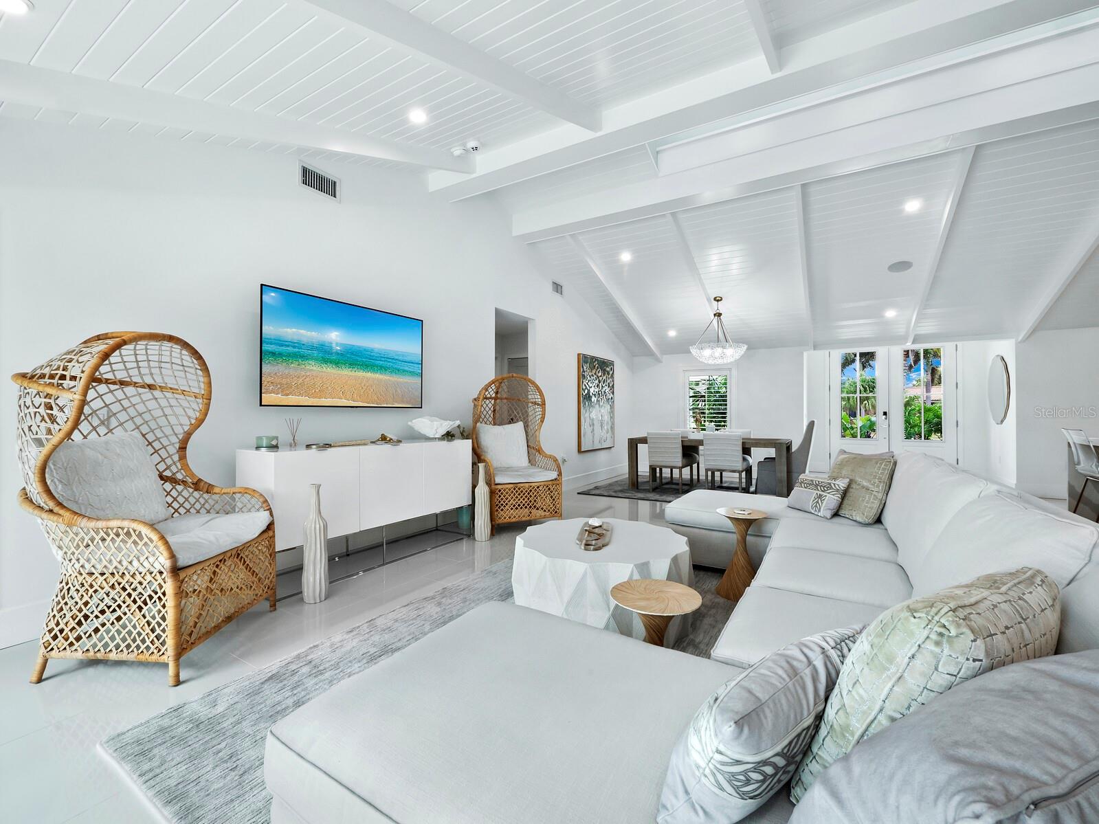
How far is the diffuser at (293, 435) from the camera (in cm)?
316.0
